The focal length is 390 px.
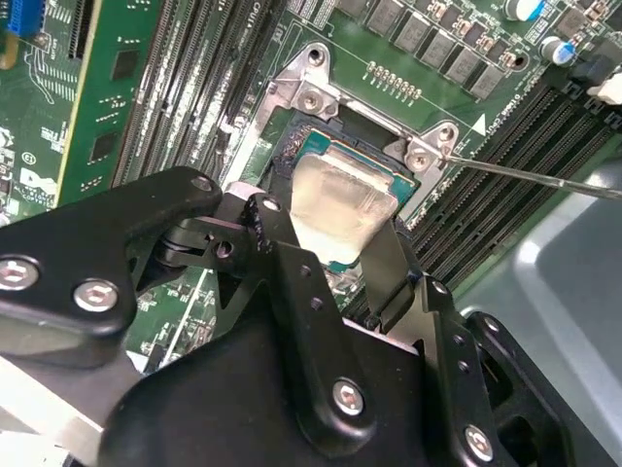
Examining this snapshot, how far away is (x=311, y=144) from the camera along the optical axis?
13.6 cm

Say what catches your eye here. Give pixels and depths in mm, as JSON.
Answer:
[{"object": "cpu", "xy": [335, 199], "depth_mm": 145}, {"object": "thin locking lever rod", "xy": [530, 175], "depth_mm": 151}]

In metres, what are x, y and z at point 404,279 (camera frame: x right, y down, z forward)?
(0.031, 0.015, 0.124)

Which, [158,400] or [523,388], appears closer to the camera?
[158,400]

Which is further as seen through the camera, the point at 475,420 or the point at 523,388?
the point at 523,388

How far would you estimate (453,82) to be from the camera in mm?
133

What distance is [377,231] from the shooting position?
0.504 ft

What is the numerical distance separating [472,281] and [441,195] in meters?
0.05

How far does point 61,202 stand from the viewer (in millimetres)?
126

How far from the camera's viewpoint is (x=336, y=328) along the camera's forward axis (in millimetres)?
76

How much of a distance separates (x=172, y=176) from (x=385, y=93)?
0.261ft

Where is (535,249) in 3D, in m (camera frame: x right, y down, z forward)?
(0.100, 0.008, 0.169)

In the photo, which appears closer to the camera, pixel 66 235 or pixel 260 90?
pixel 66 235

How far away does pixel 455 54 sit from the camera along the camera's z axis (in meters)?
0.13

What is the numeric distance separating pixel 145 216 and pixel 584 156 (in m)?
0.16

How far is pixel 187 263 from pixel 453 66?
106 mm

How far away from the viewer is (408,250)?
0.14m

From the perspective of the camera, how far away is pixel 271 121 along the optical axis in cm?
14.1
